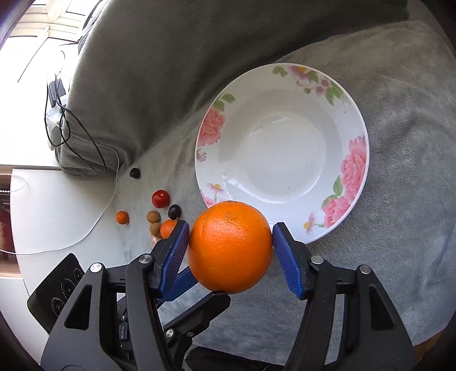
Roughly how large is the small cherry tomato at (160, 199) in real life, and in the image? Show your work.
Physical span ≈ 3.1 cm
Edge pixels: (160, 189), (160, 208)
Span in pixels = 208 - 189 = 19 px
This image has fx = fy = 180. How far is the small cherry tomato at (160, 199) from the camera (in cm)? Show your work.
Depth = focal length × physical span / span in pixels = 180 × 3.1 / 19 = 29.4 cm
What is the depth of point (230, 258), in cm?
9.5
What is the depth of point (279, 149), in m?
0.173
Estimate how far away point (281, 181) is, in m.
0.172
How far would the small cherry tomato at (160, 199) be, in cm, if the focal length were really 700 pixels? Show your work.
Depth = focal length × physical span / span in pixels = 700 × 3.1 / 19 = 114.2 cm
